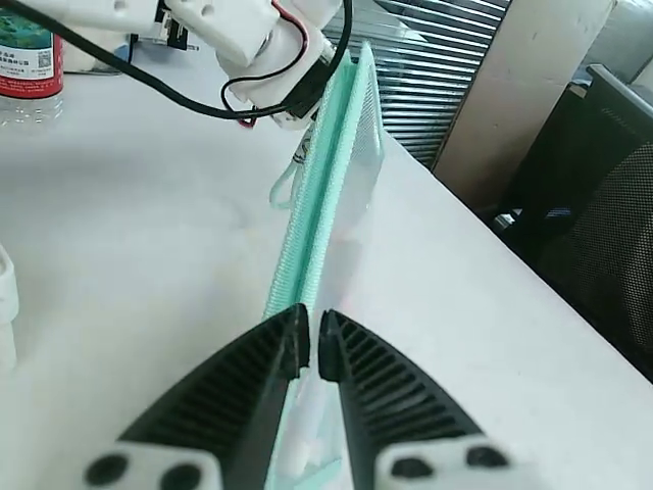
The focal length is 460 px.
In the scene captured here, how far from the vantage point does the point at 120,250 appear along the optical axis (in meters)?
0.337

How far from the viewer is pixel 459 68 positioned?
3.609 ft

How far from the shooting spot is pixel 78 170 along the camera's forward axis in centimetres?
37.2

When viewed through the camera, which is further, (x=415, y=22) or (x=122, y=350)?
(x=415, y=22)

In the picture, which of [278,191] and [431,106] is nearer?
[278,191]

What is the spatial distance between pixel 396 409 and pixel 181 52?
59.1 cm

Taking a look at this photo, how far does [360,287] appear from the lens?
422mm

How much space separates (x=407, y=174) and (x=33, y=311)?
460 mm

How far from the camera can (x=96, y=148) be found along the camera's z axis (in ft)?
1.308

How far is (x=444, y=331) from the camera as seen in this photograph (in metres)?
0.430

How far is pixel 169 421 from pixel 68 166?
345 mm

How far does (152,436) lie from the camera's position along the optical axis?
8.2cm

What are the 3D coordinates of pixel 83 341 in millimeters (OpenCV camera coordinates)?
(-143, 62, 280)

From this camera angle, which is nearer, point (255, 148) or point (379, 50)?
point (255, 148)

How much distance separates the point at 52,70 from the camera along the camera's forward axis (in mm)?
359

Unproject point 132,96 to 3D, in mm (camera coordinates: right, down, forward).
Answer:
(-191, -143, 472)

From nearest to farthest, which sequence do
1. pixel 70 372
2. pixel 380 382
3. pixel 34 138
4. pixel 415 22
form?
pixel 380 382
pixel 70 372
pixel 34 138
pixel 415 22

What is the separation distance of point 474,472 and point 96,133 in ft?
1.393

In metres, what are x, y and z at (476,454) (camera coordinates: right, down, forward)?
(0.026, 0.036, 0.078)

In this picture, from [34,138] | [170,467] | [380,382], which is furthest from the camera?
[34,138]

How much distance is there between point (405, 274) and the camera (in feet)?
1.524

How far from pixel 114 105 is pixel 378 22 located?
0.636m
